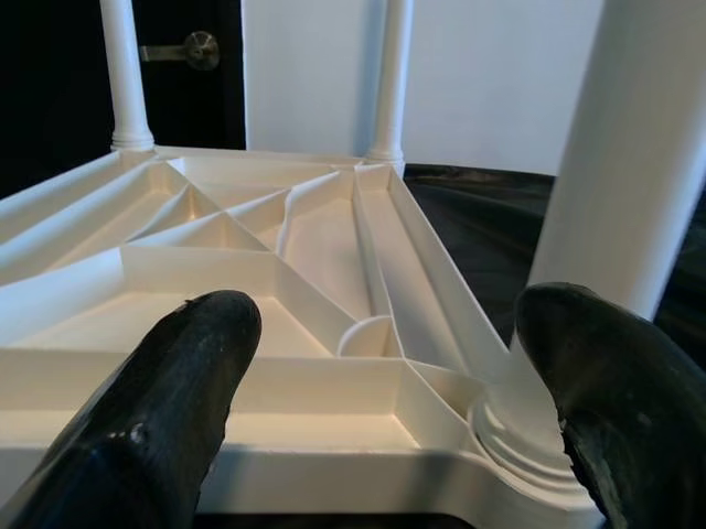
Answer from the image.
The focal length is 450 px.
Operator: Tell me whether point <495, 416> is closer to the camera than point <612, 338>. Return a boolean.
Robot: false
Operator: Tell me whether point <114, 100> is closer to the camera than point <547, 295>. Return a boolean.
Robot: false
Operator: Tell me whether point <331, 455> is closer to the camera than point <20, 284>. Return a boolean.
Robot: true
